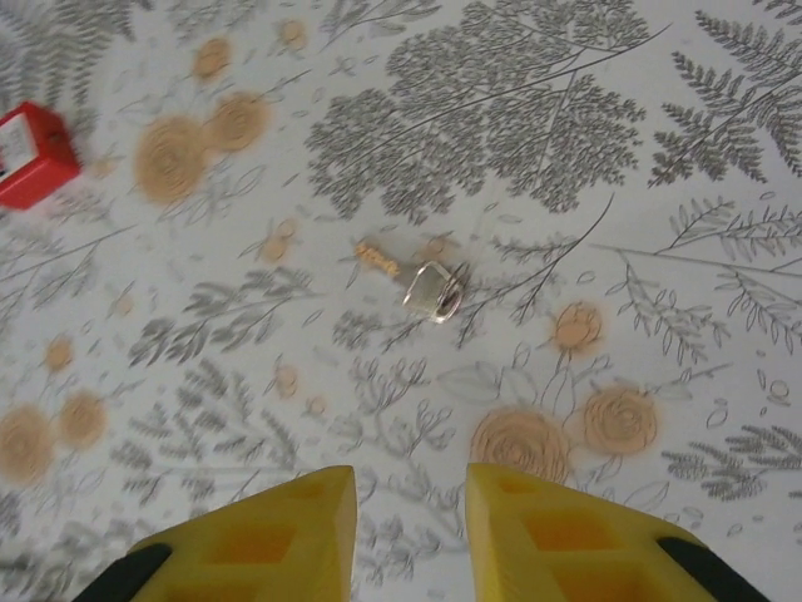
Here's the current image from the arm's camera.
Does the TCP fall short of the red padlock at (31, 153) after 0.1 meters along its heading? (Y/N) Y
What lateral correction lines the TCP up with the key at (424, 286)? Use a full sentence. The left-right offset of the key at (424, 286) with respect to the end effector is 0.008 meters to the right.
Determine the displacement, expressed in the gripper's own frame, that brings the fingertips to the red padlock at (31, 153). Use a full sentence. The fingertips will meet the red padlock at (31, 153) after a gripper-frame move of 0.190 meters to the left, 0.035 meters up and 0.188 meters forward.
